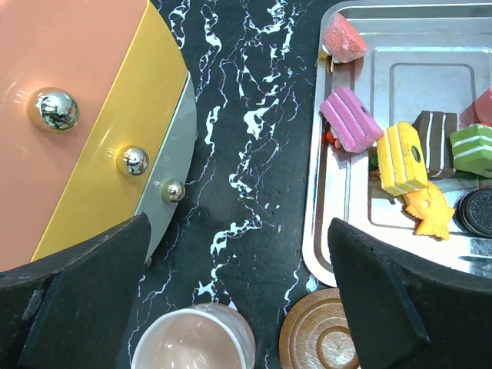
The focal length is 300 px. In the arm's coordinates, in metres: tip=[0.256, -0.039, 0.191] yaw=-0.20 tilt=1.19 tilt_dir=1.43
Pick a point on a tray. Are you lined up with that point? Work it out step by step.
Tray: at (427, 61)
Where the gripper would land if lowered vertically: (263, 256)
Offset right in the picture ~ 0.196 m
Offset up in the picture ~ 0.219 m
Picture right, in the arm's axes = (cos(yaw), sin(yaw)) = (cos(-0.20), sin(-0.20)) = (0.980, -0.199)
Picture up, in the arm's axes = (-sin(yaw), cos(yaw)) = (0.199, 0.980)
Move = offset right * picture right + offset up * picture up = 0.196 * (0.980, -0.199) + 0.219 * (0.199, 0.980) = (0.236, 0.176) m
Goal = tip + move = (0.256, -0.039) + (0.236, 0.176) = (0.492, 0.137) m
Distance to move = sqrt(0.236**2 + 0.176**2) = 0.294 m
Lined up (within 0.02 m)? 0.294 >= 0.02, so no
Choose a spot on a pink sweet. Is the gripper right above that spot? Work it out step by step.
Pink sweet: at (356, 127)
Where the gripper would land if lowered vertically: (263, 256)
Offset right in the picture ~ 0.098 m
Offset up in the picture ~ 0.122 m
Picture right, in the arm's axes = (cos(yaw), sin(yaw)) = (cos(-0.20), sin(-0.20)) = (0.980, -0.199)
Picture up, in the arm's axes = (-sin(yaw), cos(yaw)) = (0.199, 0.980)
Move = offset right * picture right + offset up * picture up = 0.098 * (0.980, -0.199) + 0.122 * (0.199, 0.980) = (0.120, 0.100) m
Goal = tip + move = (0.256, -0.039) + (0.120, 0.100) = (0.376, 0.061) m
Distance to move = sqrt(0.120**2 + 0.100**2) = 0.156 m
Lined up (within 0.02 m)? 0.156 >= 0.02, so no
